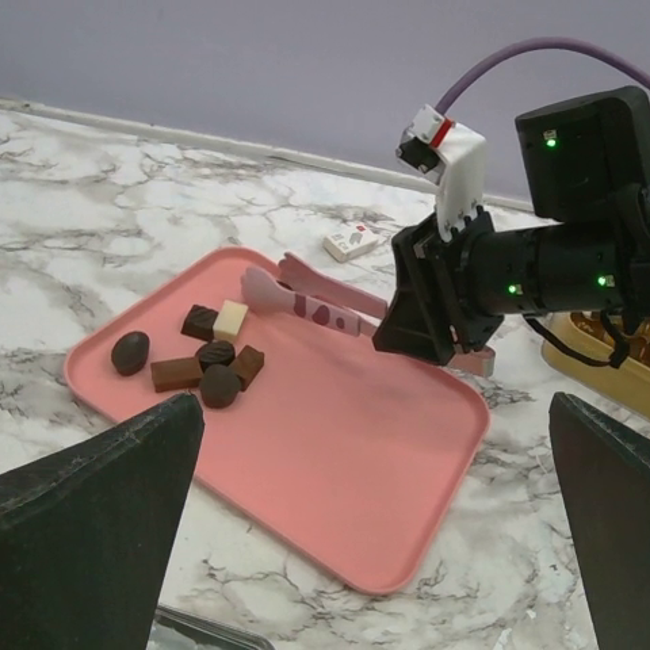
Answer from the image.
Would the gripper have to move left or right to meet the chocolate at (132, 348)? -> Left.
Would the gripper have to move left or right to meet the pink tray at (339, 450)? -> Left.
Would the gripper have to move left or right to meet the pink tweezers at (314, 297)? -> Left.
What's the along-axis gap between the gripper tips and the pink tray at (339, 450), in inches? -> 5.9 inches.
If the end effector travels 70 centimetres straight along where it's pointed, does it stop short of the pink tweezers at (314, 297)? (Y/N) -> N.
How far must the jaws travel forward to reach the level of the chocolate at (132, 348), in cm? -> 19.8 centimetres.
